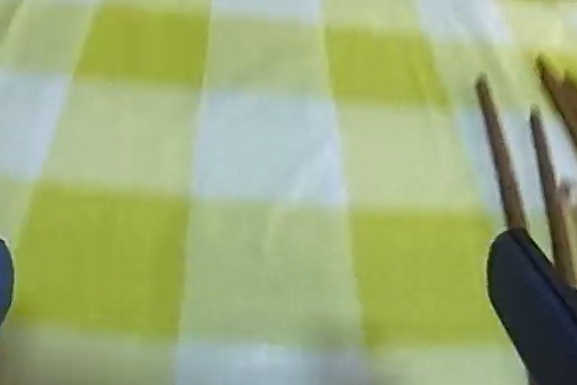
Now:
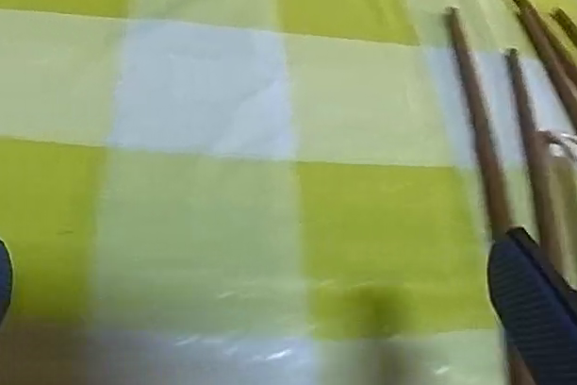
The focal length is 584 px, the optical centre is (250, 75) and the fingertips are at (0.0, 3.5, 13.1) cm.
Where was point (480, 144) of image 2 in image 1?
[506, 194]
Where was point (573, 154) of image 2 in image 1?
out of view
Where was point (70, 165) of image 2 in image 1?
[159, 216]
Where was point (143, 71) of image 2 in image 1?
[217, 133]
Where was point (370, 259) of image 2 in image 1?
[412, 293]
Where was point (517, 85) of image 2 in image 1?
[538, 141]
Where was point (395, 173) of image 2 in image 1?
[432, 220]
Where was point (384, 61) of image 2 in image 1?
[421, 124]
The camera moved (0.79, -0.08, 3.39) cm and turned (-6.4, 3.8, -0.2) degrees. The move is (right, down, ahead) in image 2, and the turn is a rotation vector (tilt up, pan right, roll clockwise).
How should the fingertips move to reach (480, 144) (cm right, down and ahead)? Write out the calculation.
In image 1: (506, 194)
Lens distortion: too large to triangulate
Depth by eye ≈ 19.3 cm
Right of the camera ≈ 8.1 cm
Down from the camera ≈ 2.4 cm
Offset = (right, down, depth) − fingertips = (8.1, 2.4, 19.3) − (0.0, 3.5, 13.1) = (8.1, -1.1, 6.2) cm
Is that point where the fingertips would close? no
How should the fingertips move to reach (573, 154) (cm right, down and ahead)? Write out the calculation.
In image 1: out of view, so can't triangulate
Depth by eye ≈ 18.3 cm
Right of the camera ≈ 11.4 cm
Down from the camera ≈ 2.8 cm
Offset = (right, down, depth) − fingertips = (11.4, 2.8, 18.3) − (0.0, 3.5, 13.1) = (11.4, -0.7, 5.2) cm
Is that point where the fingertips would close? no
